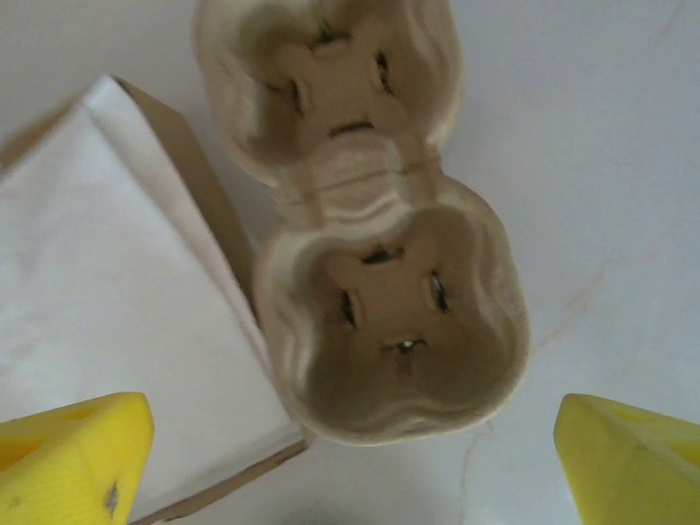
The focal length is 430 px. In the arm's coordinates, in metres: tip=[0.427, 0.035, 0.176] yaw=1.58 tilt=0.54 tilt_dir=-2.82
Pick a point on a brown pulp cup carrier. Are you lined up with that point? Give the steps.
Brown pulp cup carrier: at (383, 284)
Where the gripper would land: (397, 341)
Gap right in the picture ≈ -0.007 m
Gap up in the picture ≈ 0.028 m
Picture right, in the arm's axes = (cos(yaw), sin(yaw)) = (cos(1.58), sin(1.58)) = (-0.009, 1.000)
Picture up, in the arm's axes = (-sin(yaw), cos(yaw)) = (-1.000, -0.009)
Move = gap right * picture right + gap up * picture up = -0.007 * (-0.009, 1.000) + 0.028 * (-1.000, -0.009) = (-0.028, -0.007) m
Target = tip + move = (0.427, 0.035) + (-0.028, -0.007) = (0.399, 0.028) m
Length of the move = sqrt((-0.028)^2 + (-0.007)^2) = 0.029 m
Lined up (within 0.02 m)? 0.029 >= 0.02, so no
